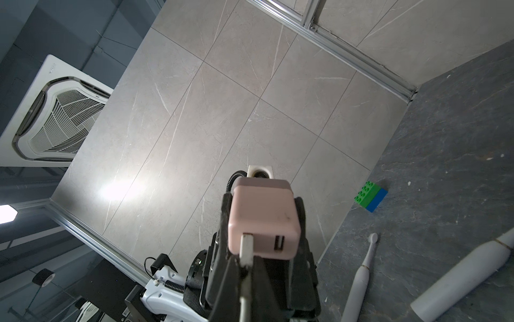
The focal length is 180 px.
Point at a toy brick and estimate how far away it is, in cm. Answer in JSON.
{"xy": [371, 196], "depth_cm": 46.3}
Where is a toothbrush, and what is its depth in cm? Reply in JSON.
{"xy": [362, 278], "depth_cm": 37.3}
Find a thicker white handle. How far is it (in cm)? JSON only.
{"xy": [458, 275], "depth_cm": 23.7}
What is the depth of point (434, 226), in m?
0.317
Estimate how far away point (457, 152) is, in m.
0.349
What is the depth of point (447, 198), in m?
0.321
